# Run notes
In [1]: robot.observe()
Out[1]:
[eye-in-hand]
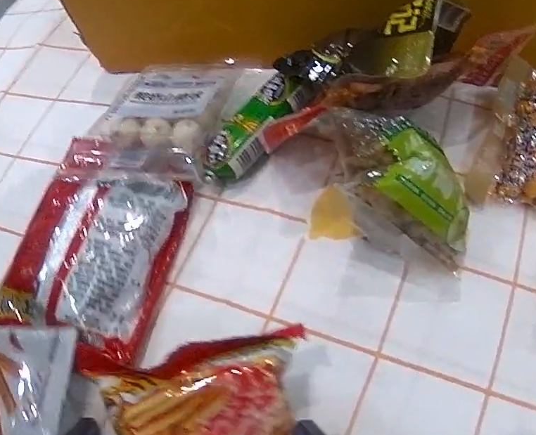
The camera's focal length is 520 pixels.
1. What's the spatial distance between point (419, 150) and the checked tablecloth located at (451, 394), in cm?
9.5 cm
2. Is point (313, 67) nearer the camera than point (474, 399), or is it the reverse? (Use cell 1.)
point (474, 399)
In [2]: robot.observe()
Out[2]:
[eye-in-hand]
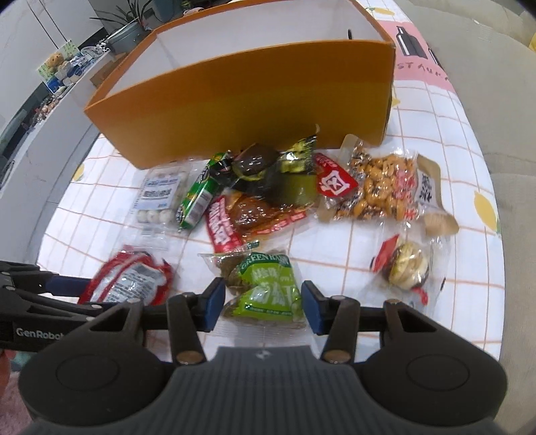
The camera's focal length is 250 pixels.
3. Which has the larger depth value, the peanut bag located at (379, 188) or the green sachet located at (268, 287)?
the peanut bag
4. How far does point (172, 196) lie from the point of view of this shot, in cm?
21.2 cm
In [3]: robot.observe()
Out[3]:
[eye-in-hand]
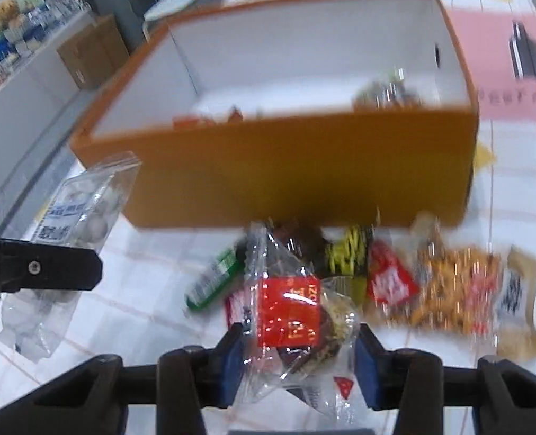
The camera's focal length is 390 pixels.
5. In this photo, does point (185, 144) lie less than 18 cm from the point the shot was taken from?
no
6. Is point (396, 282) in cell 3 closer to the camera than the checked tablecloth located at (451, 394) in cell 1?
no
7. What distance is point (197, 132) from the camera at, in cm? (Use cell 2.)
22.6 cm
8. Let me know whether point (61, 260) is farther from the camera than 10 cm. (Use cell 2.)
yes
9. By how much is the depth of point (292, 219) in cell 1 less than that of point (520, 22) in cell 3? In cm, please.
19.7 cm
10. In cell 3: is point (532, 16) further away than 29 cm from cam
yes
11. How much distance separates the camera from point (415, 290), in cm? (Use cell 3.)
23.8 cm
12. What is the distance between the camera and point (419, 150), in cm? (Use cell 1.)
19.9 cm
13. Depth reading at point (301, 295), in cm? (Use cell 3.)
12.5 cm
